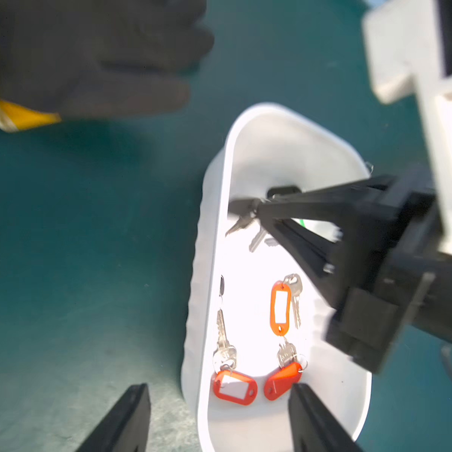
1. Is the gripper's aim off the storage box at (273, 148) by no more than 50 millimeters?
No.
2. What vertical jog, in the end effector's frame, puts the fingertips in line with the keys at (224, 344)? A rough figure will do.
Down 86 millimeters.
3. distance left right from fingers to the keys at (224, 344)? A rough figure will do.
Right 4 millimeters.
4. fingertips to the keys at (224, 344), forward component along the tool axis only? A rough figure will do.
95 millimeters.
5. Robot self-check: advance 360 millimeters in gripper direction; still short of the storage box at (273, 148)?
No.
